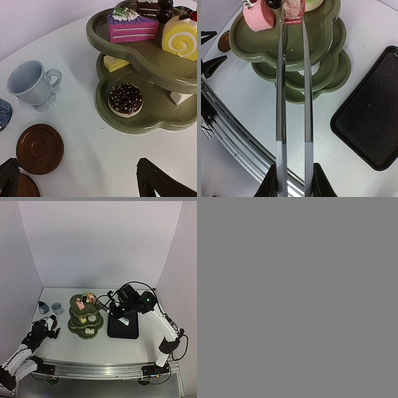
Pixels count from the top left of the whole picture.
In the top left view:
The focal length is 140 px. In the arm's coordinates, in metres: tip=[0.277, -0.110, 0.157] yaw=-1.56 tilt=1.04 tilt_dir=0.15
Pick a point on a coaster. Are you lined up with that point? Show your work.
Coaster: at (39, 148)
Going straight down, the gripper lands at: (98, 173)
Error right in the image ≈ -0.117 m
Error up in the image ≈ 0.049 m
Image right, in the arm's axes = (cos(yaw), sin(yaw)) = (cos(-1.56), sin(-1.56)) = (0.011, -1.000)
Image up, in the arm's axes = (-sin(yaw), cos(yaw)) = (1.000, 0.011)
Move = error right * image right + error up * image up = -0.117 * (0.011, -1.000) + 0.049 * (1.000, 0.011) = (0.048, 0.118) m
New position = tip + move = (0.277, -0.110) + (0.048, 0.118) = (0.325, 0.008) m
Distance to move = sqrt(0.048^2 + 0.118^2) = 0.127 m
Lined up (within 0.02 m)? 0.127 >= 0.02, so no
